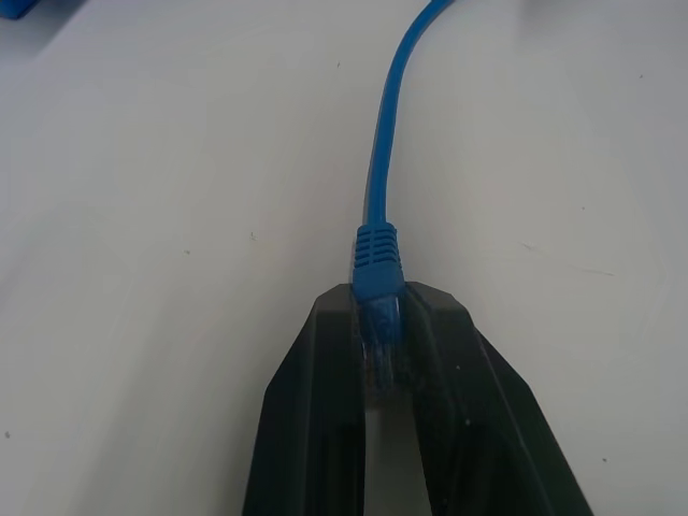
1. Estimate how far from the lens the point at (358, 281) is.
92 mm or so.
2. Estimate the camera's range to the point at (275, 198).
Approximately 123 mm.
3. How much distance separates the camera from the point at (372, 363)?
Somewhere near 87 mm.
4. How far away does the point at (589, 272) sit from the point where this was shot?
Its depth is about 107 mm.
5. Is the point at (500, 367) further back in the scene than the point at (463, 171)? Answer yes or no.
no
